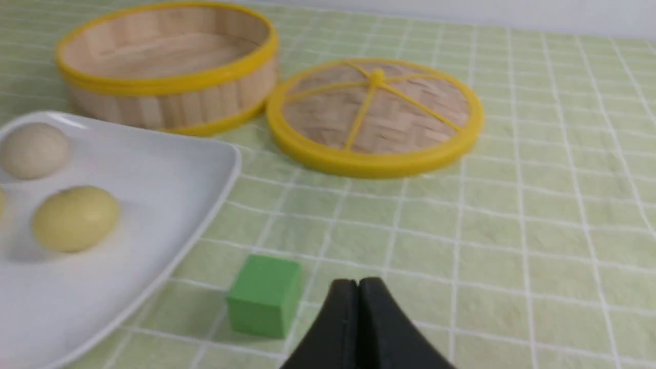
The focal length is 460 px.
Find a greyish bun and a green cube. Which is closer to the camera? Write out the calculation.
Greyish bun: pixel (34, 150), depth ~ 38.1 cm
Green cube: pixel (264, 295), depth ~ 26.6 cm
Compare the depths: 26.6 < 38.1
Answer: green cube
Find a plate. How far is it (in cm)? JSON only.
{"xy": [169, 215], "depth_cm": 36.3}
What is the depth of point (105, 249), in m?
0.333
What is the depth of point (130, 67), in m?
0.523
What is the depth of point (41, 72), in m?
0.571
